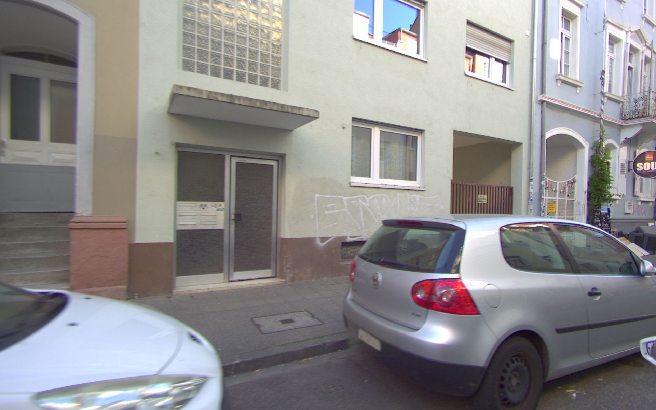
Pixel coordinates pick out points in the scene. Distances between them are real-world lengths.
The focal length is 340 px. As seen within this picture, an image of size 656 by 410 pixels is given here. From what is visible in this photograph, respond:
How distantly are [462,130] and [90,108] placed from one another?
7519mm

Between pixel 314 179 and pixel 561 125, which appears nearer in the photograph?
pixel 314 179

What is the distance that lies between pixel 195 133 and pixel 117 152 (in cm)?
107

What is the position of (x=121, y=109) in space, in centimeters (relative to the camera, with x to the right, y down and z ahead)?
(-289, -130, 464)

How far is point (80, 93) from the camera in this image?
172 inches

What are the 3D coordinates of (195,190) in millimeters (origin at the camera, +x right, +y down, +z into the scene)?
(-2142, -261, 5354)

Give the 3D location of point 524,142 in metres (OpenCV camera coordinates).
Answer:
(5.52, -1.76, 9.56)

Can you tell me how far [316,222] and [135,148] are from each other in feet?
10.2

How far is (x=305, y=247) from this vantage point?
6084 millimetres

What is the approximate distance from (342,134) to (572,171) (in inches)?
374

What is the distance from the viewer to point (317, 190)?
6.20 m

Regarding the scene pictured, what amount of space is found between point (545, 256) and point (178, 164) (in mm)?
5020

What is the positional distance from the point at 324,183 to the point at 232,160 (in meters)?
1.69

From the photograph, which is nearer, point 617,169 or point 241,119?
point 241,119

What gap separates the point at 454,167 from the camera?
459 inches

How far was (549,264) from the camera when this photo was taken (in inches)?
114

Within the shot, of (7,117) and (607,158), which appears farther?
(607,158)

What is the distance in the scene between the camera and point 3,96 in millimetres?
5056

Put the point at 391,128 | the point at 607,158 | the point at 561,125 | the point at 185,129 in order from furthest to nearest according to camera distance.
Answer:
the point at 607,158, the point at 561,125, the point at 391,128, the point at 185,129

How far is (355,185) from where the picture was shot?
6.64 meters

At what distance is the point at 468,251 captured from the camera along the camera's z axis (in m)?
2.48

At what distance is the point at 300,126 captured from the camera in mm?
5991

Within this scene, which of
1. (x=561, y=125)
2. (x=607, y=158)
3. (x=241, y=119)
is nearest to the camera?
(x=241, y=119)
